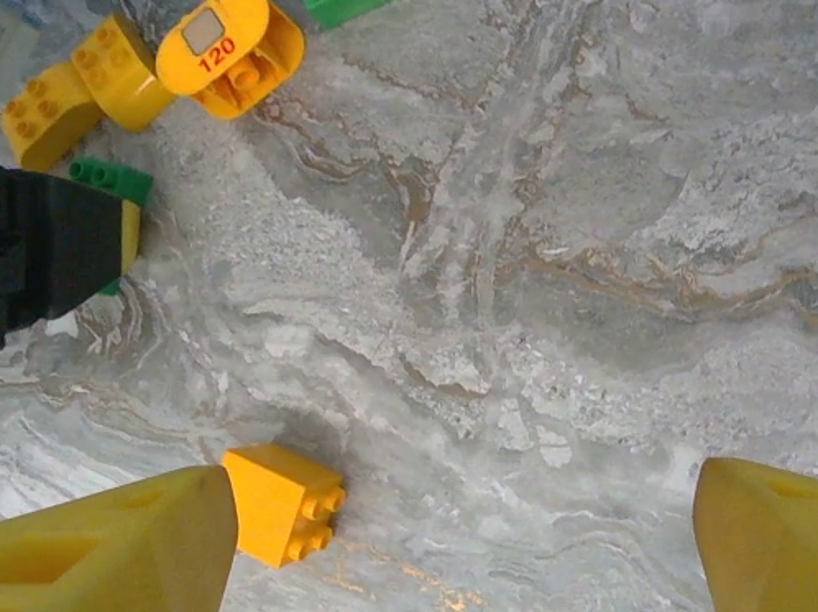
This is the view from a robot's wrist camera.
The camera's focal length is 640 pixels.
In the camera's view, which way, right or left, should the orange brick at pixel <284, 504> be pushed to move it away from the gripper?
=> left
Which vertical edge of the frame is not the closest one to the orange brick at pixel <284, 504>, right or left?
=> right
